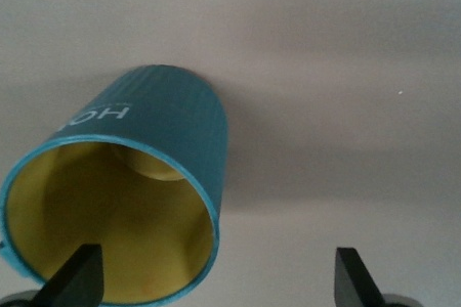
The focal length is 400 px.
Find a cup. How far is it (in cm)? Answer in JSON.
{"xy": [126, 180], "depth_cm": 23.4}
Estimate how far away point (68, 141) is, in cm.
14.0
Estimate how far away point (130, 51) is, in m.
0.220
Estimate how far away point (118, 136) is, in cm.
14.0
